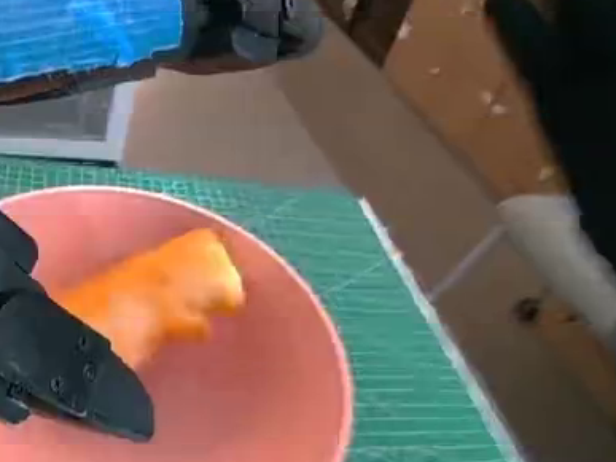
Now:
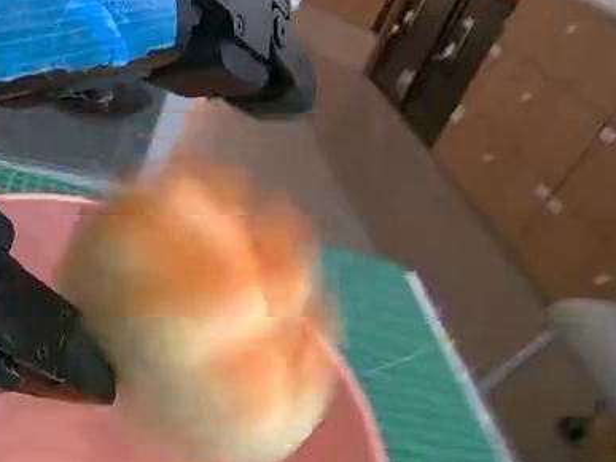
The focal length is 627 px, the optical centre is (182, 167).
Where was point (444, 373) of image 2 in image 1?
[396, 281]
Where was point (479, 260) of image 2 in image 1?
[434, 169]
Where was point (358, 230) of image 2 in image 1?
[319, 155]
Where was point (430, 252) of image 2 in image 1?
[388, 168]
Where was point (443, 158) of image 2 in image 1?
[393, 76]
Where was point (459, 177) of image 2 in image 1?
[409, 93]
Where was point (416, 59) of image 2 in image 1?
out of view
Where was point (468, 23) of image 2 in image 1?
out of view
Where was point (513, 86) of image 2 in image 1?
out of view
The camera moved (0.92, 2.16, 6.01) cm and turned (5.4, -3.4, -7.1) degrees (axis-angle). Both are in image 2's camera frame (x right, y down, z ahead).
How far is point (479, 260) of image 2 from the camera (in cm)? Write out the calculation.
Match in image 1: (434, 169)
Lens distortion: small
Corrected for the turn = (434, 169) rotated by (-5.4, 3.4, 7.1) degrees = (474, 264)
Shift in x = 474 − 479 = -5 px, too small to triangulate
Estimated depth ≈ 196.0 cm
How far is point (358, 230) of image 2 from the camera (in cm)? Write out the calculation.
Match in image 1: (319, 155)
Lens distortion: small
Corrected for the turn = (319, 155) rotated by (-5.4, 3.4, 7.1) degrees = (356, 234)
Shift in y = 234 − 230 = 4 px, too small to triangulate
Estimated depth ≈ 189.1 cm
